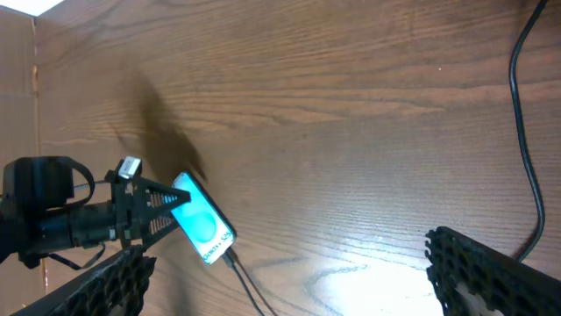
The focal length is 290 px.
Comparing the spot at [557, 183] and the spot at [372, 295], the more distant object is the spot at [372, 295].
From where the picture was taken, the spot at [542, 217] is about 25.9 cm away.
The spot at [245, 193] sits 42.7 cm from the camera.
